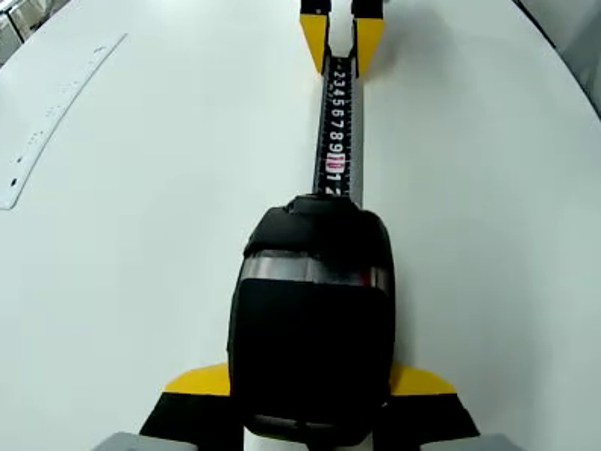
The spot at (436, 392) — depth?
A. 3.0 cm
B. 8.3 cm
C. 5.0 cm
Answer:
B.
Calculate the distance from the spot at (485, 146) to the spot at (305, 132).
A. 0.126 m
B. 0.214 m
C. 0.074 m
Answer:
A.
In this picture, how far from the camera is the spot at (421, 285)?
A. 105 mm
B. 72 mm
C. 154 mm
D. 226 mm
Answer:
C.
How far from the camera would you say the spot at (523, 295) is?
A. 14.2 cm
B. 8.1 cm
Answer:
A.
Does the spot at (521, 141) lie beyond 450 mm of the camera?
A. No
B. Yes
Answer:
A.
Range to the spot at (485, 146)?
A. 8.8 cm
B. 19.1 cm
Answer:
B.
